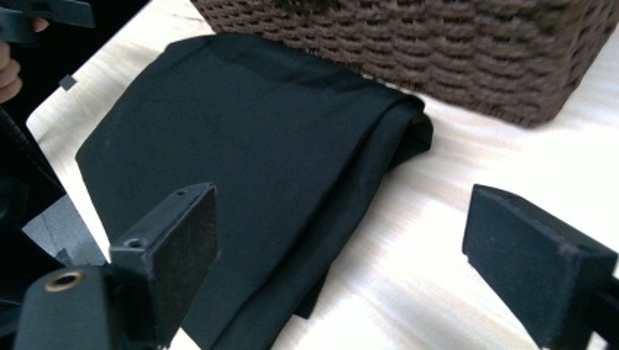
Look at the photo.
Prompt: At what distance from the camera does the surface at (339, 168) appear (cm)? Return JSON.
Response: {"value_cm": 16.8}

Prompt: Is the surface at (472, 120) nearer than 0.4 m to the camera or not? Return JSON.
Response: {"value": true}

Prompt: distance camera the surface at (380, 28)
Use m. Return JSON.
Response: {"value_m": 0.198}

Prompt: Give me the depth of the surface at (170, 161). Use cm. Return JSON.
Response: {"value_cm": 23.0}

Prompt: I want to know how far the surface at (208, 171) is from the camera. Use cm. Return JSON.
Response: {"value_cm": 21.3}

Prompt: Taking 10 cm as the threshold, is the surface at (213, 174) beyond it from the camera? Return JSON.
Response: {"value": true}

